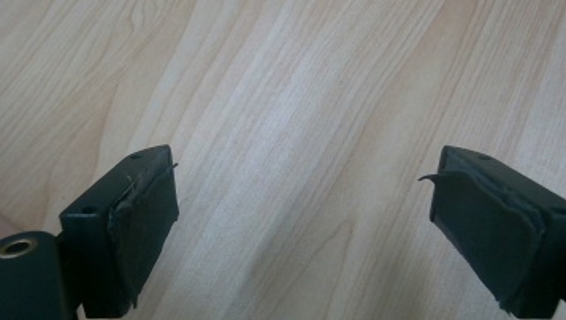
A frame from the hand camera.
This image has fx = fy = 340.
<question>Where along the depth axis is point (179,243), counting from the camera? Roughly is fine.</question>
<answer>Around 0.13 metres.</answer>
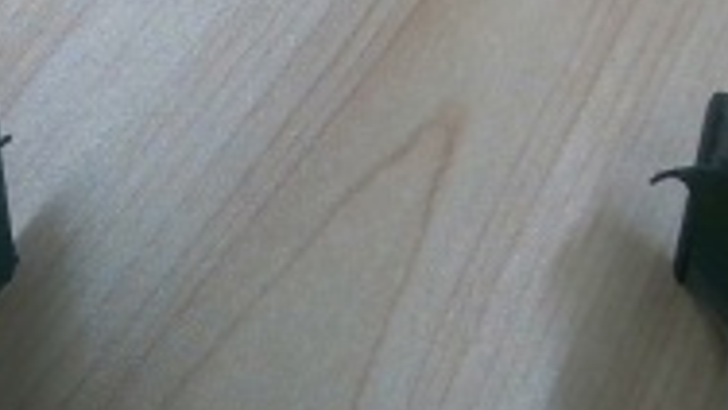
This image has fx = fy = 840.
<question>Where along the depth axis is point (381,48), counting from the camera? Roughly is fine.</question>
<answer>Around 0.11 metres.</answer>
